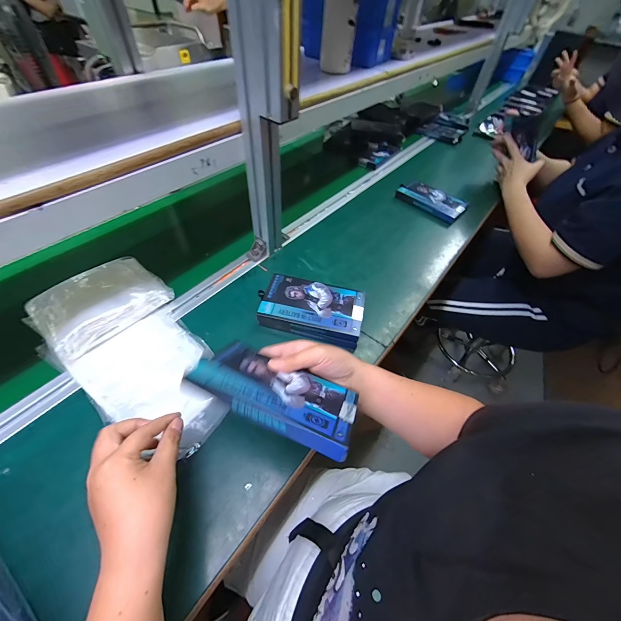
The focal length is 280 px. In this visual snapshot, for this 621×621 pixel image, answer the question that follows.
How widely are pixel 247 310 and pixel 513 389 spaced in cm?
116.0

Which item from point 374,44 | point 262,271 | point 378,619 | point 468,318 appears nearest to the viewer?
point 378,619

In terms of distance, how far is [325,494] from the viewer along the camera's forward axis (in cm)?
43.9

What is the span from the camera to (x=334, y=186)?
3.326 ft

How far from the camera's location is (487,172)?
110.4 cm

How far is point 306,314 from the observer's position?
1.490ft

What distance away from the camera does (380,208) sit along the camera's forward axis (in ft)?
2.316

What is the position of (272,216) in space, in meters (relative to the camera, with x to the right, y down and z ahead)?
(-0.072, -0.176, 0.529)

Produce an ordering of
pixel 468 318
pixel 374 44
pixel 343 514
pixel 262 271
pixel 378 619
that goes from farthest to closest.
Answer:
pixel 468 318, pixel 374 44, pixel 262 271, pixel 343 514, pixel 378 619

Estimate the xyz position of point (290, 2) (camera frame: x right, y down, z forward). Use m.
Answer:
(-0.020, -0.320, 0.295)

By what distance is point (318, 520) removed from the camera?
36.4 cm

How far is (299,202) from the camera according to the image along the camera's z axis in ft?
3.328

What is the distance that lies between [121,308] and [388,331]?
1.396 ft

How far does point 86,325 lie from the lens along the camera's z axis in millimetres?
401

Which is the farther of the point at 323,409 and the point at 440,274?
the point at 440,274

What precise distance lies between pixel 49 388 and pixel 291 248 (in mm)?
452

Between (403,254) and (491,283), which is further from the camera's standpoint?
(491,283)

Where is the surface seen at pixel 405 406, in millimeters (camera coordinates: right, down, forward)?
(116, 117, 345)

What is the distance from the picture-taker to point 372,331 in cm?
48.2

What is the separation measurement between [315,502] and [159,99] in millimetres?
828

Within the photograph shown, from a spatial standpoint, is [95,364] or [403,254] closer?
[95,364]

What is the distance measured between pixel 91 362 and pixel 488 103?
1808 mm

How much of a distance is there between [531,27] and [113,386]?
2229 mm
